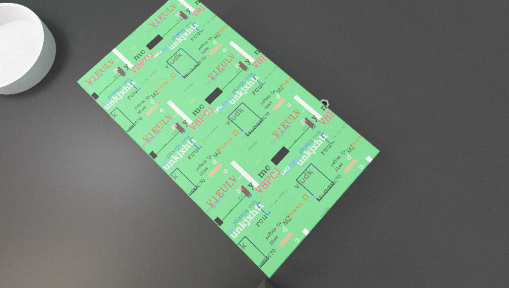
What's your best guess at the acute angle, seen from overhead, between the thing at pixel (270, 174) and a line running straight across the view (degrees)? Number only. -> 43
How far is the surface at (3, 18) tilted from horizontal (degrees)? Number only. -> 78
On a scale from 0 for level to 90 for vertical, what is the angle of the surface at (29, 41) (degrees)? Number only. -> 0
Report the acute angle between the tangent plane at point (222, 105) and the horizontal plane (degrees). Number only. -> 0
